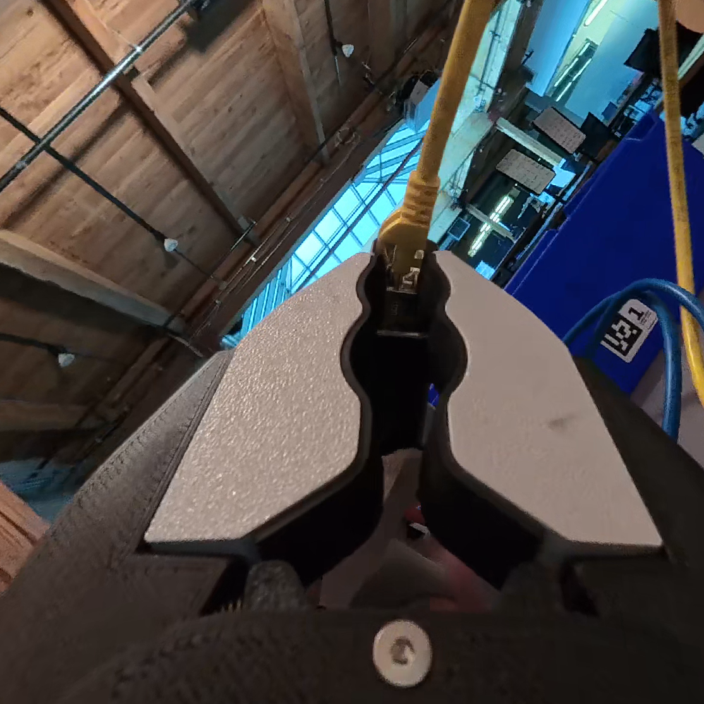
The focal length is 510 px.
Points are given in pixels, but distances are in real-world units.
The segment joining the point at (7, 2) and the point at (304, 21) has a length of 2.48 m.
The estimated depth of the point at (7, 2) from the camera is 2.45 m.
Measured in 3D, the distance from the point at (600, 610) to the point at (84, 57) is 3.71 m.
